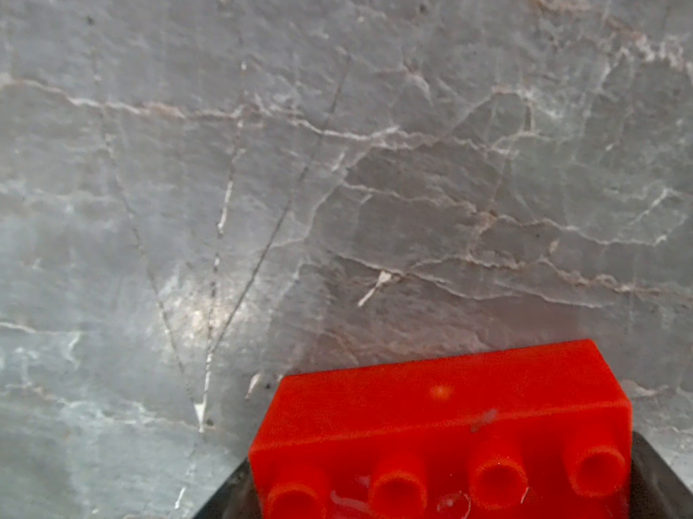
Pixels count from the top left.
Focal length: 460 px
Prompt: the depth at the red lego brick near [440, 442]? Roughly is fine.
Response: 3 in

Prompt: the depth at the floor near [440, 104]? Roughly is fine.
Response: 3 in

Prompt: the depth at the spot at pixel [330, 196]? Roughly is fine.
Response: 3 in

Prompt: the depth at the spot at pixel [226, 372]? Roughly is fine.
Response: 4 in

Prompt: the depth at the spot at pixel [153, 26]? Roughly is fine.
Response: 3 in

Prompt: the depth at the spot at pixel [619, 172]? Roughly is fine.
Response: 3 in

